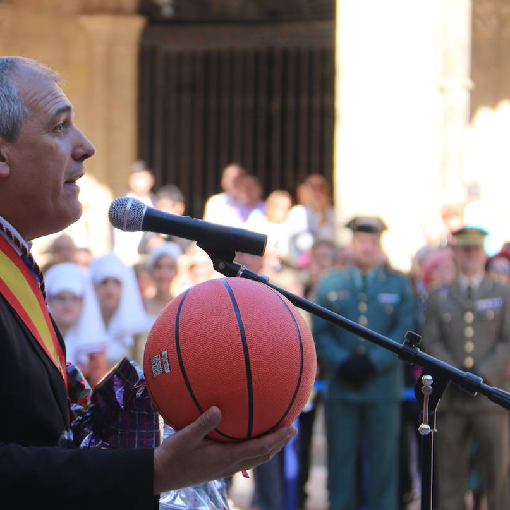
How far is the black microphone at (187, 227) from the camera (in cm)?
494.2
